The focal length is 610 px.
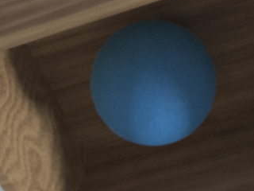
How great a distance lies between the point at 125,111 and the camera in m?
0.180

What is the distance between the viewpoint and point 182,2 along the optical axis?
7.90 inches

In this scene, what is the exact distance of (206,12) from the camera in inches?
7.97

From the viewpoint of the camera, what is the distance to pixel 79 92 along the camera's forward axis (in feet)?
0.733

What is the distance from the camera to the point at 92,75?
0.190 metres

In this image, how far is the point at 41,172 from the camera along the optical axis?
19.4cm

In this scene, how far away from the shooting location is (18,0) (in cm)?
15.6

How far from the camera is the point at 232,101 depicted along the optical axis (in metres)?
0.224
